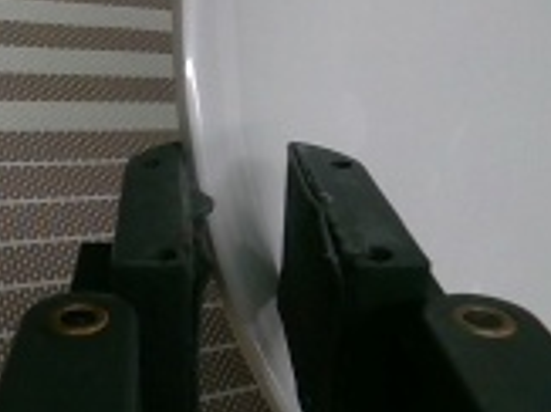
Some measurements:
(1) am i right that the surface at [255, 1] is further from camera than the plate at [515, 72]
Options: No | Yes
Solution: No
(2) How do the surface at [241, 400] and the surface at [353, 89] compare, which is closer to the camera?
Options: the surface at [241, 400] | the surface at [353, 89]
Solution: the surface at [353, 89]
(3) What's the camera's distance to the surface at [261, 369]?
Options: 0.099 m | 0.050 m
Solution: 0.099 m
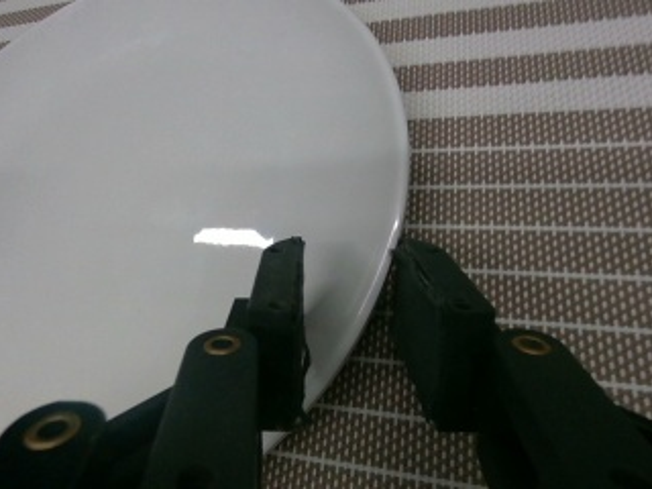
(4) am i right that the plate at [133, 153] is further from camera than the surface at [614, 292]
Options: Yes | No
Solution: Yes
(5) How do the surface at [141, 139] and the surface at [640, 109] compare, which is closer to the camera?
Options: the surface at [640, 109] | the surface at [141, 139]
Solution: the surface at [640, 109]
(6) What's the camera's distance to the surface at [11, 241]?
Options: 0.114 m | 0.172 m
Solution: 0.172 m
